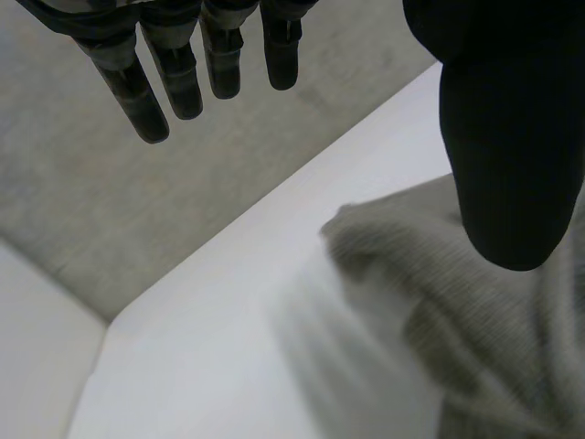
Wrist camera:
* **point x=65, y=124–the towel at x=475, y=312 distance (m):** 0.659
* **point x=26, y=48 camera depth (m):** 0.553
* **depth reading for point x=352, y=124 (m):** 0.747
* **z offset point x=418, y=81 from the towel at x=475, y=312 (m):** 0.479
